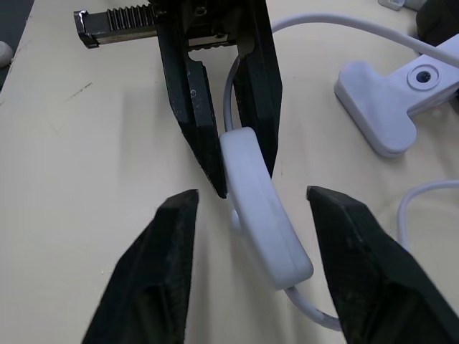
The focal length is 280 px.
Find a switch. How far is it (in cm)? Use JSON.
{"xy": [262, 226], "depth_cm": 8.6}
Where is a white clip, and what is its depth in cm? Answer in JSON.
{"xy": [387, 107], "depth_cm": 19.4}
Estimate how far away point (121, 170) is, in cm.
16.2
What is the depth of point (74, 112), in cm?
17.1
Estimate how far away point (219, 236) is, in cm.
15.7
